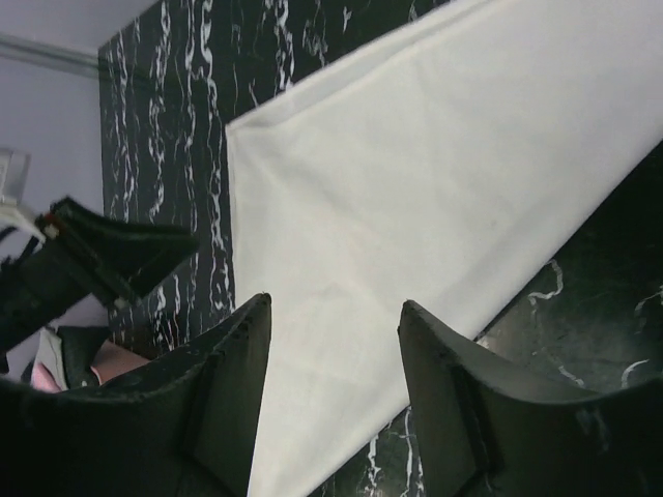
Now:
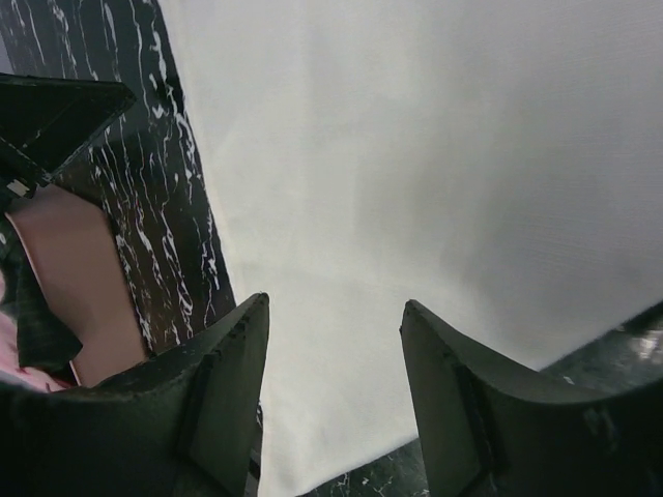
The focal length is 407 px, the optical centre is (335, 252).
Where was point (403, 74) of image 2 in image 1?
[352, 307]
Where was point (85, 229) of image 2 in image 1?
hidden
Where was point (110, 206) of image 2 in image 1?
hidden
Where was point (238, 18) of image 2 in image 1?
[276, 269]
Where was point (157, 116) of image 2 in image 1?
[218, 307]
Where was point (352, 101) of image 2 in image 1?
[330, 316]
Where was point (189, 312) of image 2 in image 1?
hidden
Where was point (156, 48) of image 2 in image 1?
[225, 271]
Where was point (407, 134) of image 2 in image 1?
[355, 333]
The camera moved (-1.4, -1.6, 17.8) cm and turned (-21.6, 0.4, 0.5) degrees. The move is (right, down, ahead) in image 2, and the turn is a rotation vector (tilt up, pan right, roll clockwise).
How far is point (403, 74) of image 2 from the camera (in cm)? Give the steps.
In image 1: (352, 307)
Lens distortion: small
With the camera's turn undone = (352, 307) rotated by (21.6, -0.4, -0.5) degrees = (349, 151)
Shift in y = 151 - 74 = 77 px
Pixels from centre = 151 - 252 = -101 px
Depth = (focal length * move down - pixels from centre * move ahead) / shift = (407 * (-1.6) - (-101) * 17.8) / 77 = (-651.2 - (-1797.8)) / 77 = 1146.6 / 77 = 14.9 cm
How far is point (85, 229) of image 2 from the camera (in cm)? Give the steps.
In image 1: hidden, so can't triangulate
Estimated depth ~ 43.8 cm
